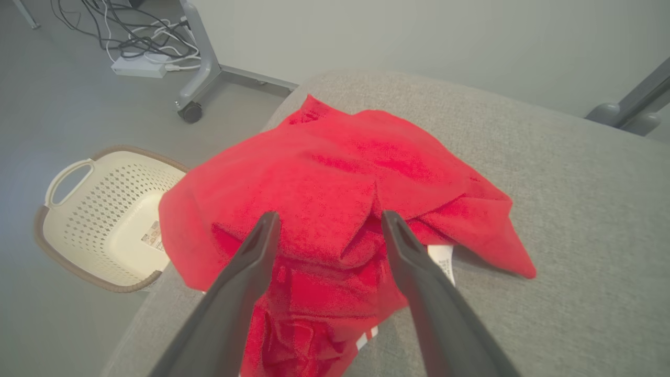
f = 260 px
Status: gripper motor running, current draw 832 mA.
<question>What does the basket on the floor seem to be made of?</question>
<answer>Plastic</answer>
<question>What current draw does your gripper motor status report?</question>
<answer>The status reports a current draw of 832 mA.</answer>
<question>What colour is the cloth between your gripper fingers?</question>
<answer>The cloth is bright red.</answer>
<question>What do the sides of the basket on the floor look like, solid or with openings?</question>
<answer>The sides of the basket have a pattern of many small holes.</answer>
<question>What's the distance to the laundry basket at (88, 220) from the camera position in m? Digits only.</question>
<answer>0.508</answer>
